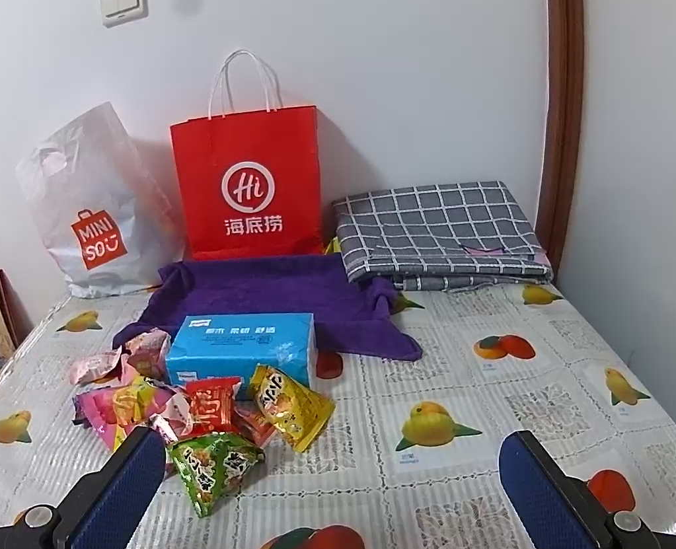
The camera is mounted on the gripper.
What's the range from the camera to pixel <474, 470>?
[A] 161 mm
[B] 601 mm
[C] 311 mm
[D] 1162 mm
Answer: [C] 311 mm
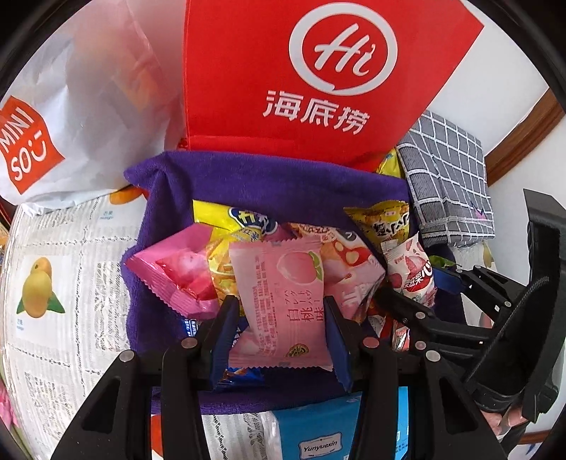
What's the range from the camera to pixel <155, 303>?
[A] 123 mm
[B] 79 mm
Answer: [A] 123 mm
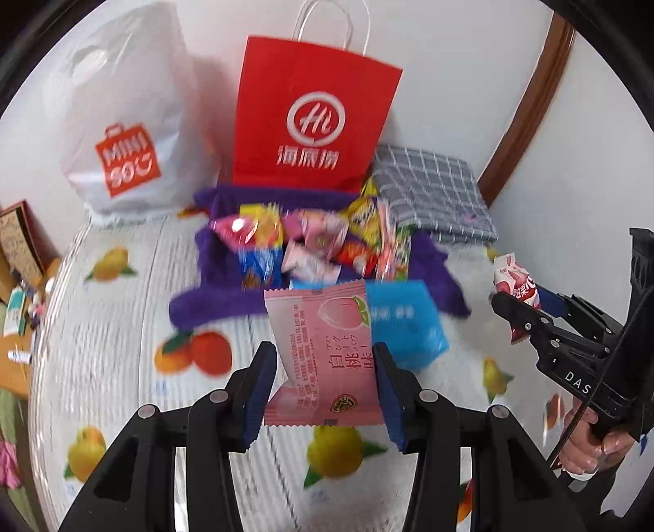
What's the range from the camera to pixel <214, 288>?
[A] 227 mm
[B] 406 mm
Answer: [A] 227 mm
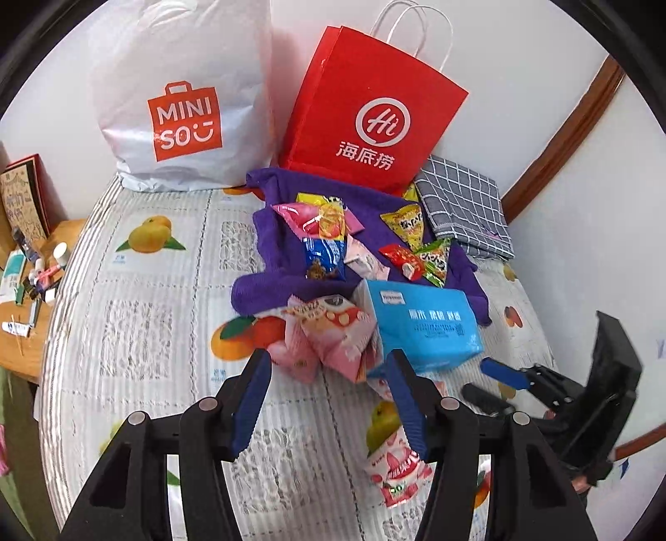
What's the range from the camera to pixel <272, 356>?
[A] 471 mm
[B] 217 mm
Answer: [B] 217 mm
